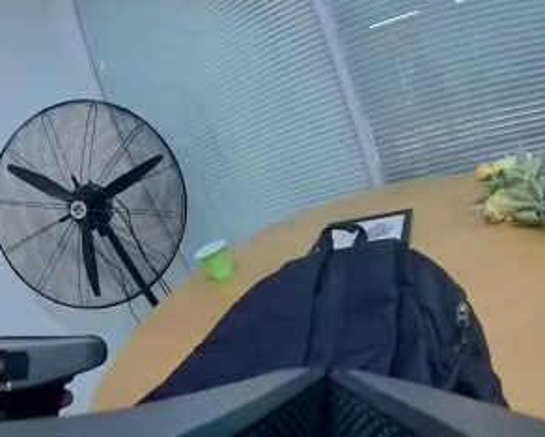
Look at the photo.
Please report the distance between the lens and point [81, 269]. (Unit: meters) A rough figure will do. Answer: 1.00 m
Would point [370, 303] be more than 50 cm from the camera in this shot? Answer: no
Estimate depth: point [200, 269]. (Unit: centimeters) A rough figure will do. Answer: 77 cm
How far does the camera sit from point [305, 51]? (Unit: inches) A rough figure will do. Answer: 33 in
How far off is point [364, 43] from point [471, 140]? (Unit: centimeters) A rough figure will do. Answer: 44 cm
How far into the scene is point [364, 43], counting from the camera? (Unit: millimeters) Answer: 739 mm
